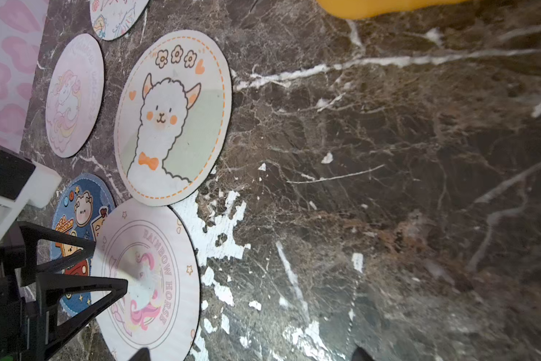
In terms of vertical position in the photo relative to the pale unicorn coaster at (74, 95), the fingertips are further down.
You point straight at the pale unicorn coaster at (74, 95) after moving 27.3 cm to the left and 5.0 cm up.
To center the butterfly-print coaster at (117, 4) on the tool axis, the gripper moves 18.3 cm to the left and 15.6 cm up.
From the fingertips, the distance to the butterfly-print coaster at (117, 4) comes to 41.5 cm.
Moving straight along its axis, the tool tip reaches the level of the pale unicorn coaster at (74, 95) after 33.3 cm.
